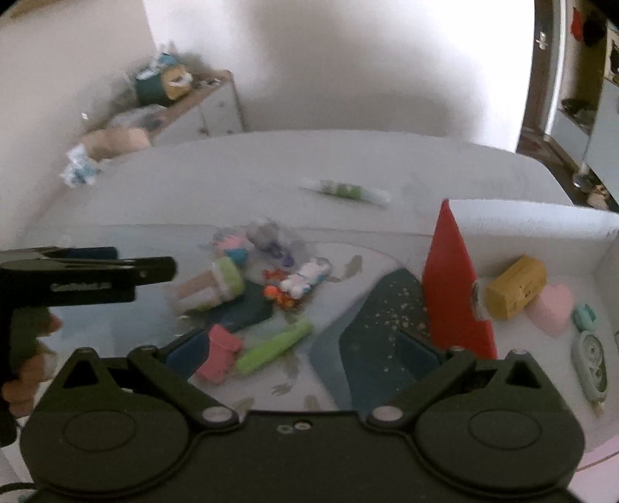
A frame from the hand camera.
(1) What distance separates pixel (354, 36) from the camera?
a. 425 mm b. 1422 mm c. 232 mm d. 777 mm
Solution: d. 777 mm
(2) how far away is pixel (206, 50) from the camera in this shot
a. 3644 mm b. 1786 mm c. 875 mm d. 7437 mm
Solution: c. 875 mm
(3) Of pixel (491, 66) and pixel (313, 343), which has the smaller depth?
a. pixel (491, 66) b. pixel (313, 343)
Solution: b. pixel (313, 343)
